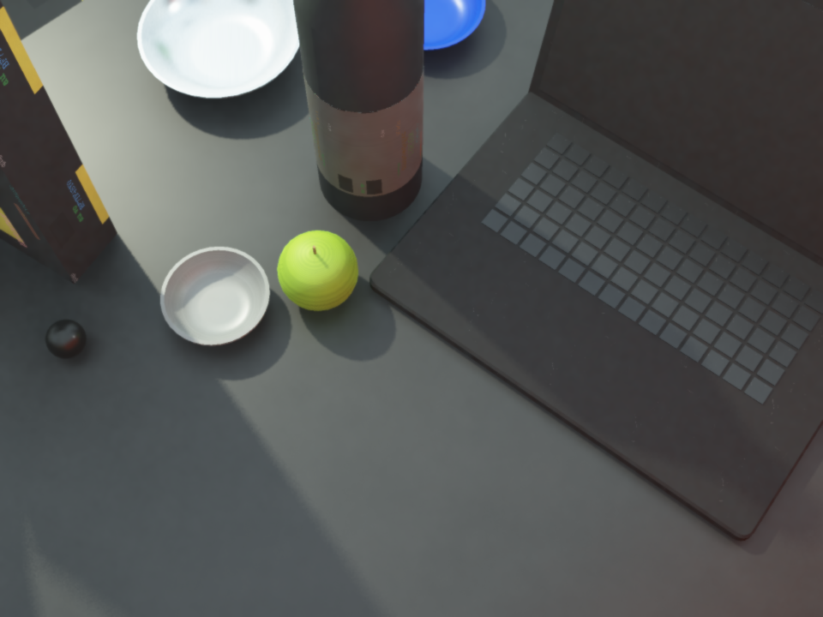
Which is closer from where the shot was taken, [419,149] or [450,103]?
[419,149]

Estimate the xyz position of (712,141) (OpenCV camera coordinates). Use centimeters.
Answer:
(23.9, -13.2, 86.5)

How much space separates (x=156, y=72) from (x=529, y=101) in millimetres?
323

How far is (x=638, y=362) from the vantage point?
0.845 m

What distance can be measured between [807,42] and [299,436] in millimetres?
464

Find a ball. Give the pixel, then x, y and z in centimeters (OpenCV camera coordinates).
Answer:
(65, 338), at (-26.5, 2.3, 83.5)

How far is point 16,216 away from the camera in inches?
31.98

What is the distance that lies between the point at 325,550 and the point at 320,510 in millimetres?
30

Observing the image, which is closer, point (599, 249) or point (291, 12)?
point (599, 249)

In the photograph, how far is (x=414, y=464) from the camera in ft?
2.698

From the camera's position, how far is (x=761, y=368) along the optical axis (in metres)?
0.841

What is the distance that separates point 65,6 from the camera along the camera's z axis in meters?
2.169

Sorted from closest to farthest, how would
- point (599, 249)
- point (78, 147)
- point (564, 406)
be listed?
point (564, 406) → point (599, 249) → point (78, 147)

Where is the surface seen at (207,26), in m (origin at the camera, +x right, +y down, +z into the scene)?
(-0.186, -0.258, 0.995)

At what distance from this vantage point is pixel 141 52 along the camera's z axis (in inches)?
37.24

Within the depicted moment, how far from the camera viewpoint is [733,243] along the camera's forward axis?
2.912ft

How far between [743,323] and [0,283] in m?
0.598

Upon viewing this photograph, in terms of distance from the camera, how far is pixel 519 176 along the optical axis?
916 millimetres
